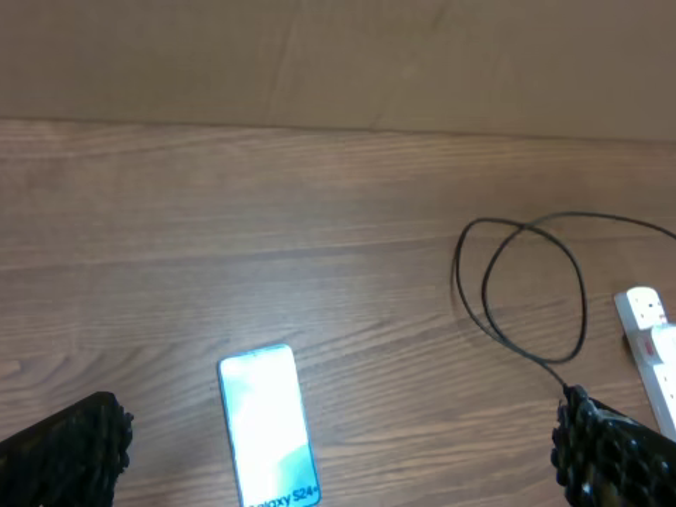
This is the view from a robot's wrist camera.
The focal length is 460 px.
the surface at (364, 103) depth (from camera): 22.2 inches
the surface at (538, 393) depth (from camera): 22.2 inches
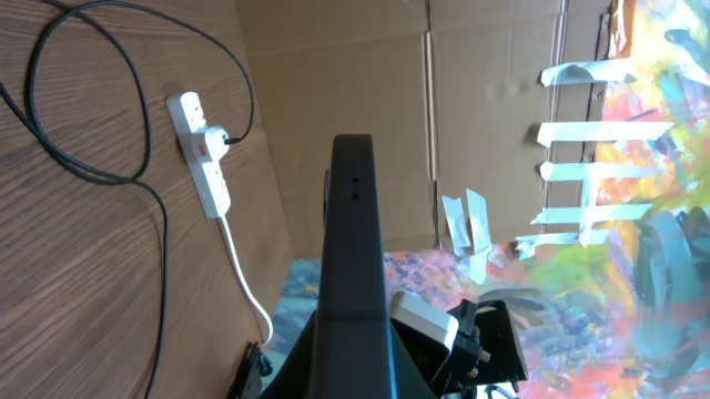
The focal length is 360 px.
the surface at (525, 333) depth (from camera): 48.3 inches
the surface at (236, 367) depth (from camera): 26.1 inches
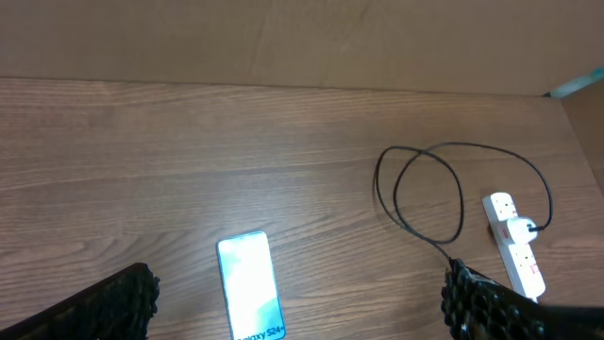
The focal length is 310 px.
the surface at (284, 82) depth (from camera): 23.0 inches
the surface at (219, 97) depth (from camera): 21.5 inches
